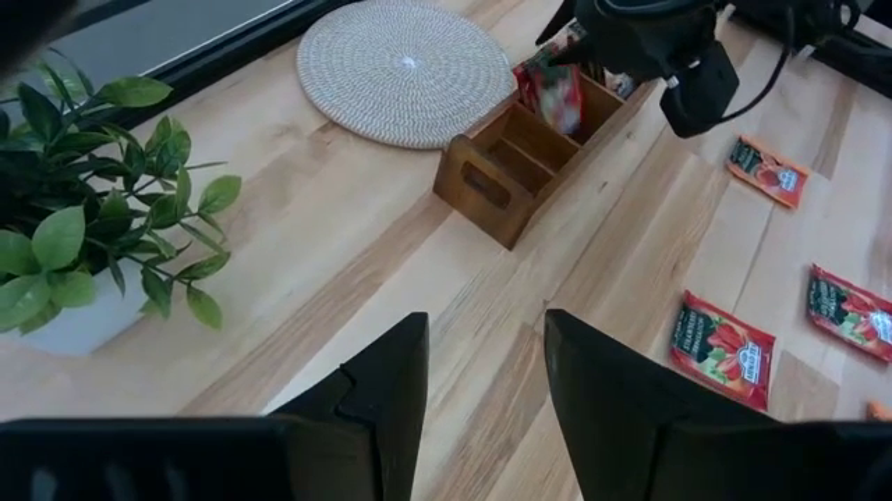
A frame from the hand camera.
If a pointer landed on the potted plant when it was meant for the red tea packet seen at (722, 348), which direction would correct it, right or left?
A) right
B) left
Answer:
A
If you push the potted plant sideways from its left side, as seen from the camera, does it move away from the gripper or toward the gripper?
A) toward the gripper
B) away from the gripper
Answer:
A
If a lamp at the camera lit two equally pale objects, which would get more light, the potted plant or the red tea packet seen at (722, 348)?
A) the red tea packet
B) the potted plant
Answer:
B
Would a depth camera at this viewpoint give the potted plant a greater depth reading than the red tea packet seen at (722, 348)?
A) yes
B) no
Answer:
B
